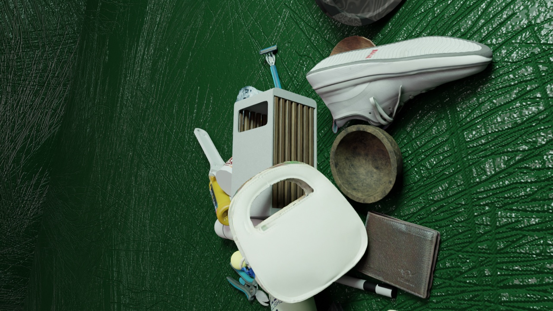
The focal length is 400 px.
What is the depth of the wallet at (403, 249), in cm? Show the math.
Edge pixels: (364, 224), (438, 246)
True span ≈ 11.5 cm
Span in the image = sqrt((438 - 364)^2 + (246 - 224)^2) = 77 px
Depth = focal length * true span / span in the image = 400 * 11.5 / 77 = 59.7 cm
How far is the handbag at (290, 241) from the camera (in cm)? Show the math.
Edge pixels: (256, 174), (330, 285)
True span ≈ 21.3 cm
Span in the image = sqrt((330 - 256)^2 + (285 - 174)^2) = 133 px
Depth = focal length * true span / span in the image = 400 * 21.3 / 133 = 64.1 cm
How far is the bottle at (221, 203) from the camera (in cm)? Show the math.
Edge pixels: (214, 176), (227, 225)
True span ≈ 11.6 cm
Span in the image = sqrt((227 - 214)^2 + (225 - 176)^2) = 51 px
Depth = focal length * true span / span in the image = 400 * 11.6 / 51 = 91.0 cm
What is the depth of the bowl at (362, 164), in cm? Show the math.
Edge pixels: (366, 124), (366, 203)
True span ≈ 12.4 cm
Span in the image = 203 - 124 = 79 px
Depth = focal length * true span / span in the image = 400 * 12.4 / 79 = 62.8 cm
